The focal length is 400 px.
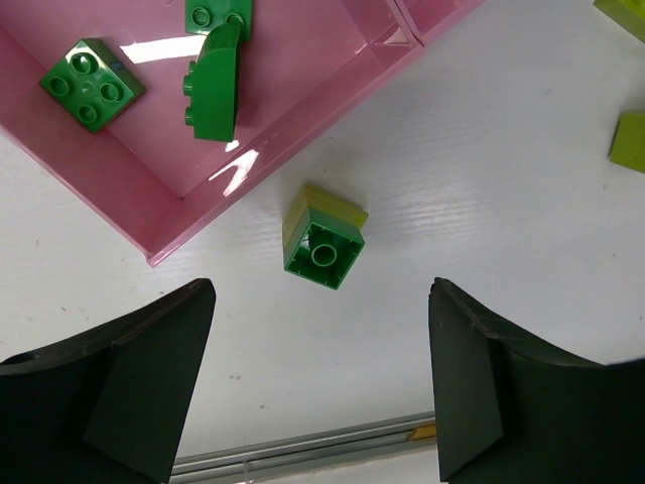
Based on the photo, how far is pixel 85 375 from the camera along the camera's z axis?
7.5 cm

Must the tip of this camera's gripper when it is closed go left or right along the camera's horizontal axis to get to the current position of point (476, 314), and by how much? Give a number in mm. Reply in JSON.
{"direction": "right", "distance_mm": 48}

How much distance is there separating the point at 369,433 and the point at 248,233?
22.8 cm

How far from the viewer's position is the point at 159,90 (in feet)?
0.70

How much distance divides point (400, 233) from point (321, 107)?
122 mm

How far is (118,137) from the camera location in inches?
8.67

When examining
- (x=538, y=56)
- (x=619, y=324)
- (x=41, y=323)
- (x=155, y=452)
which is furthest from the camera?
(x=619, y=324)

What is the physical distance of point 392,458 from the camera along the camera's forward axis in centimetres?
37.4

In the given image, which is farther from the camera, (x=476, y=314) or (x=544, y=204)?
(x=544, y=204)

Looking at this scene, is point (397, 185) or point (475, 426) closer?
point (475, 426)

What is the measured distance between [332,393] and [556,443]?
0.29m

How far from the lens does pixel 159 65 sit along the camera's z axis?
0.678 ft

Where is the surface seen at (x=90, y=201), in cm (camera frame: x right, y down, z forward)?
(-10.0, -1.9, 16.9)

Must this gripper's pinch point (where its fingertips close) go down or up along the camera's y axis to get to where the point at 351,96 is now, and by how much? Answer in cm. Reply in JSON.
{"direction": "up", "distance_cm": 7.6}

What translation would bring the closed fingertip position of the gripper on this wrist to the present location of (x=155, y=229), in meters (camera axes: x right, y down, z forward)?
(-0.078, -0.025, 0.049)

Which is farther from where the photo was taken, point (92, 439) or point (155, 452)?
point (155, 452)

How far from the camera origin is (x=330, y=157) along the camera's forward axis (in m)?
0.24

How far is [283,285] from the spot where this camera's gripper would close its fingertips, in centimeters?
13.4

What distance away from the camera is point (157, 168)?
23.1cm

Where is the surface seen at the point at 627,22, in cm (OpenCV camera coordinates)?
(17.1, -12.5, 22.1)

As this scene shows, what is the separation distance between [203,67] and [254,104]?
5.0cm

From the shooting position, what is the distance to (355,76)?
180 mm

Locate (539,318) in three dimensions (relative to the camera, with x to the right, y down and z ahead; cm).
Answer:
(17.9, 5.9, 32.3)

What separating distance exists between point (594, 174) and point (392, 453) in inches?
11.52

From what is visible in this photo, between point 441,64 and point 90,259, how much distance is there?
249 mm

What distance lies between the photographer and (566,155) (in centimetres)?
26.1

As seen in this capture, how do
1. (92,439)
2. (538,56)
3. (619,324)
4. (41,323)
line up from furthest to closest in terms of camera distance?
(619,324), (41,323), (538,56), (92,439)
